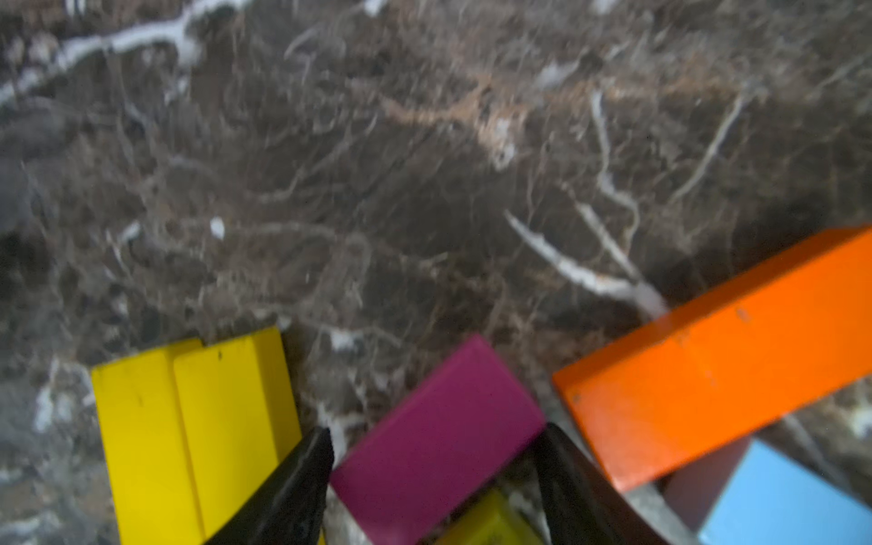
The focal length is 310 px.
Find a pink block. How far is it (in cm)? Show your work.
Position in the image: (470, 417)
Opposite edges: (354, 518), (515, 378)
Size in pixels = √((515 − 354)² + (518 − 378)²) = 213 px
Physical size ≈ 5.7 cm
Depth = focal length × physical size / size in pixels = 310 × 5.7 / 213 = 8.3 cm
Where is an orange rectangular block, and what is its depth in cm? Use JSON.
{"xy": [764, 345], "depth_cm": 7.7}
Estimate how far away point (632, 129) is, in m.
0.096
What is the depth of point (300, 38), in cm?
11.1
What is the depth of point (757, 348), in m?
0.077
